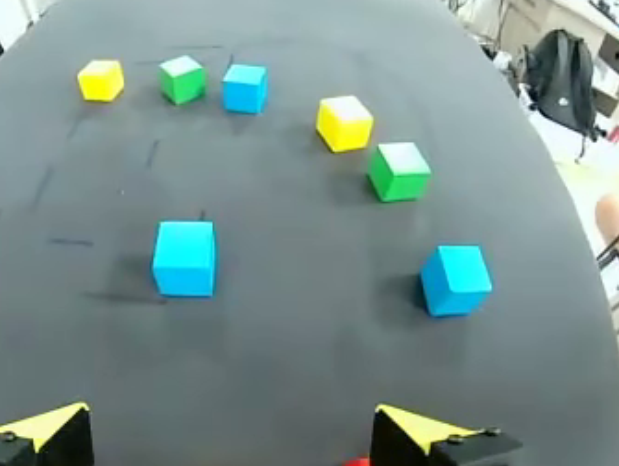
Could you tell me how far apart the surface at (233, 232) and the surface at (377, 452) really are, in m? Answer: About 0.171 m.
what depth is the surface at (261, 374) at
[m] Answer: I'd say 0.189 m.
Tell me: the surface at (396, 352) or the surface at (457, 89), which is nearer the camera? Answer: The surface at (396, 352) is closer to the camera.
So which is further, the surface at (377, 452) or the surface at (291, 119)? Answer: That's the surface at (291, 119).
What is the direct line distance between the surface at (261, 374) and the surface at (132, 32), in m? Answer: Close to 0.441 m.
Next, the distance between the surface at (291, 119) and the surface at (457, 89). [m] Answer: ~0.211 m
